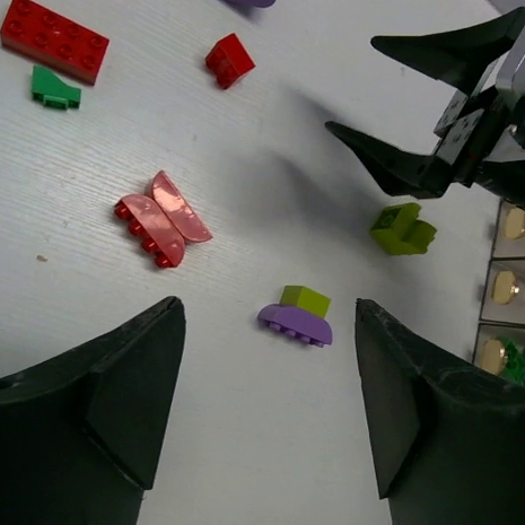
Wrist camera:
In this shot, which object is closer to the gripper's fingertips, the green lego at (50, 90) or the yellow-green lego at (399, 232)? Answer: the green lego
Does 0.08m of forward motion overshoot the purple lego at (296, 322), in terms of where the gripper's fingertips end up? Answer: no
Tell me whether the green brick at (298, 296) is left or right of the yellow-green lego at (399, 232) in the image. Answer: left
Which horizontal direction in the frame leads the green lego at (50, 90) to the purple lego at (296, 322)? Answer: right
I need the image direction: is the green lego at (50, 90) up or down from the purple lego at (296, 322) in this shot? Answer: up
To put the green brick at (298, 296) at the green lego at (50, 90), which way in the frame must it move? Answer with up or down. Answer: up
